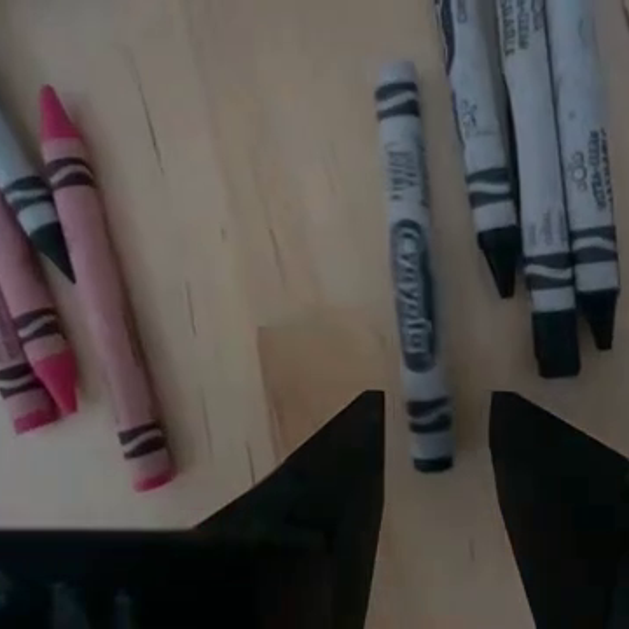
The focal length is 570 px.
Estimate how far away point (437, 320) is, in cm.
11.3
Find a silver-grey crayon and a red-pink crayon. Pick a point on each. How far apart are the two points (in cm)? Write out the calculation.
Silver-grey crayon: at (399, 93), depth ≈ 10.9 cm
Red-pink crayon: at (69, 175), depth ≈ 12.2 cm
Gap in the image plane ≈ 7.3 cm
Depth gap = 12.2 - 10.9 = 1.3 cm
Total distance = √(gap in the image plane² + depth gap²) = √(7.3² + 1.3²) = 7.4 cm
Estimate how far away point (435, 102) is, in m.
0.110
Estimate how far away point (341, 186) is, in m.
0.115
